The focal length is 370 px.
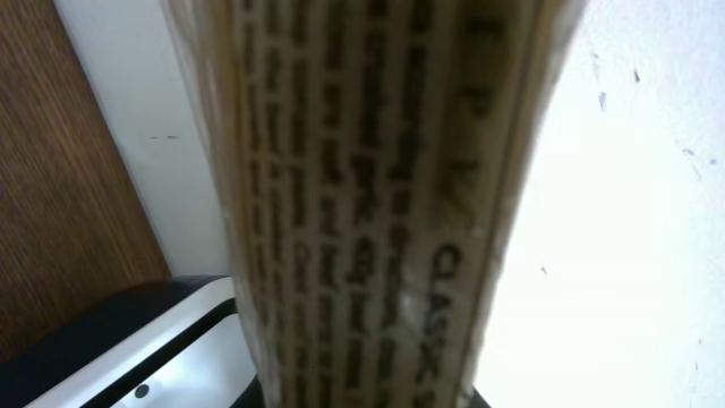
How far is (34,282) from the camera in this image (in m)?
0.160

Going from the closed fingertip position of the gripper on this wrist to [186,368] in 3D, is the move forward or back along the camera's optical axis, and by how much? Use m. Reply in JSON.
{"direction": "forward", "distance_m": 0.041}

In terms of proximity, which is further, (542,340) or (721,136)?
(542,340)

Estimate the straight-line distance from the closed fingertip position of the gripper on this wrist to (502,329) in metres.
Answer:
0.112

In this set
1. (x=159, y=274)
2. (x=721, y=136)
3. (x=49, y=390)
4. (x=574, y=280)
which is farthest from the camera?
(x=159, y=274)

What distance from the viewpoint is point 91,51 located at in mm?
193

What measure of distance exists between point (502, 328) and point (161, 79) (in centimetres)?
21.2

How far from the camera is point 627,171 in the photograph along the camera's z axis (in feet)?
0.460

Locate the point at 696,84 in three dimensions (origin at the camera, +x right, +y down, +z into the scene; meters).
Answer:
(0.116, -0.041, 0.126)

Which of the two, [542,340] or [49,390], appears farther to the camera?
[542,340]

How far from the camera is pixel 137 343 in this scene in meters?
0.119

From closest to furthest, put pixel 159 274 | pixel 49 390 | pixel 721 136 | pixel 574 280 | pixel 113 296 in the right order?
pixel 49 390, pixel 721 136, pixel 574 280, pixel 113 296, pixel 159 274

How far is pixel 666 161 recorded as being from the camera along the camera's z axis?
0.444ft

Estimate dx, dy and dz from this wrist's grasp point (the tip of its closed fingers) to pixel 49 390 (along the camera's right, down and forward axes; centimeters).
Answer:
(-8.6, 1.7, 0.6)

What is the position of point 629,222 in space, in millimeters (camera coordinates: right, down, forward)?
(108, 8, 146)

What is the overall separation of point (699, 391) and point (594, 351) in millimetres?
43

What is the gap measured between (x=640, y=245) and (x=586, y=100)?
63mm

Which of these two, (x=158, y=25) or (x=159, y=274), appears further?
(x=159, y=274)

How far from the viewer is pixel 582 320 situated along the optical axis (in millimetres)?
164

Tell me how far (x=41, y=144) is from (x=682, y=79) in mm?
265

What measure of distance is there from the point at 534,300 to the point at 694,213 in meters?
0.069

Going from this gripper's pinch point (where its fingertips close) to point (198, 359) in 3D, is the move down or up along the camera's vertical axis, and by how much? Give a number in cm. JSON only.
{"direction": "down", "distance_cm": 2.5}

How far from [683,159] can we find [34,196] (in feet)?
0.881

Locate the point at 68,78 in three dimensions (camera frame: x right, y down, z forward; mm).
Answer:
(-148, -63, 185)

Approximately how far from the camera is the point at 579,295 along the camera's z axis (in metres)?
0.161

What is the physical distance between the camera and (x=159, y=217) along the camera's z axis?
0.217 metres

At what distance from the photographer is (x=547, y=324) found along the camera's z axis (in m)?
0.170
